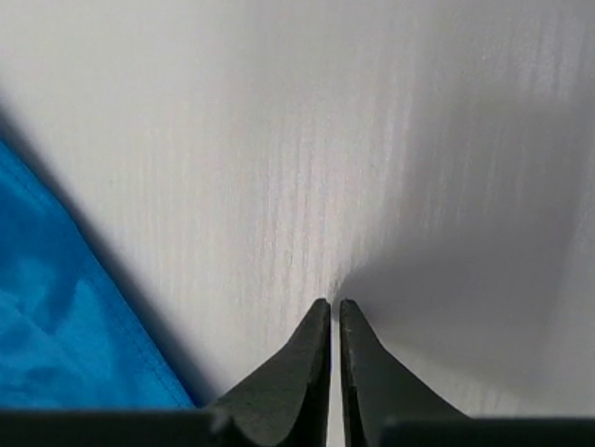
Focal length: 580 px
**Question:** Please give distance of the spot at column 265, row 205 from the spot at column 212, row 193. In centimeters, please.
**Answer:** roughly 1.7 cm

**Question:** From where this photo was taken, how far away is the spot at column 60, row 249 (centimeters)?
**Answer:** roughly 19.2 cm

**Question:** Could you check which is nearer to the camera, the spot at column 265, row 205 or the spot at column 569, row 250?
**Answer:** the spot at column 569, row 250

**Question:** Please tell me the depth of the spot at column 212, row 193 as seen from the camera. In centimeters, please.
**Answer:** roughly 16.0 cm

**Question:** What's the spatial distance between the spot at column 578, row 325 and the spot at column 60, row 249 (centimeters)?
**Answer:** roughly 15.6 cm

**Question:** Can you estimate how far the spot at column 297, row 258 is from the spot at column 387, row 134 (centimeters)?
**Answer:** roughly 4.2 cm

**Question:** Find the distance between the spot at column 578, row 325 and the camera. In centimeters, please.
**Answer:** roughly 12.1 cm

